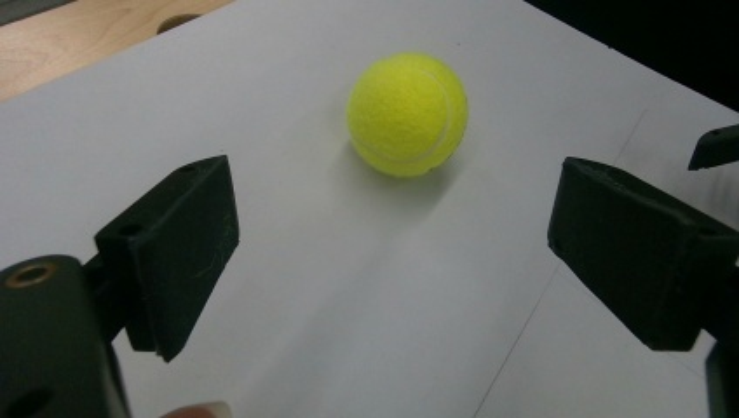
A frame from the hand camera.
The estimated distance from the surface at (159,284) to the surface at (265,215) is 134 millimeters.
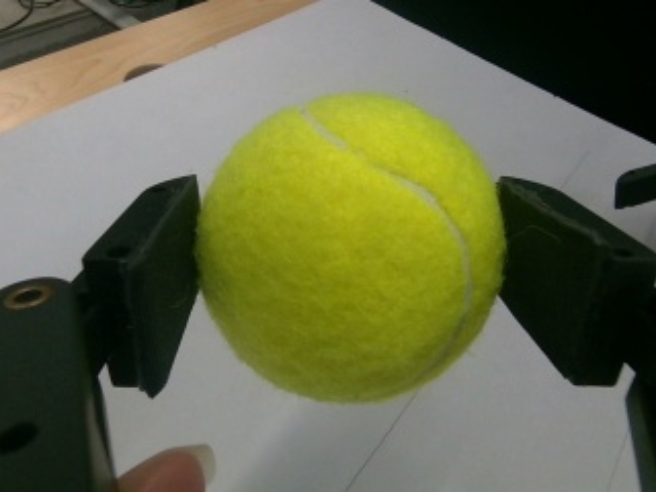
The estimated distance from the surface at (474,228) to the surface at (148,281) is 62 millimeters.
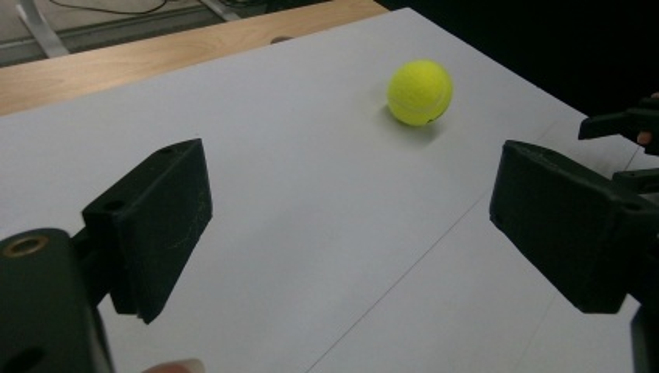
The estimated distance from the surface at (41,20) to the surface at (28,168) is 1585 millimeters.
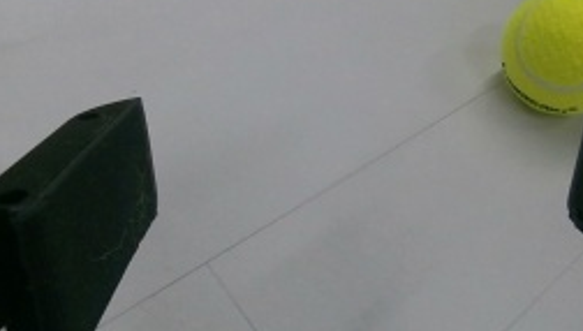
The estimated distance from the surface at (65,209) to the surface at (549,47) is 223 millimeters.
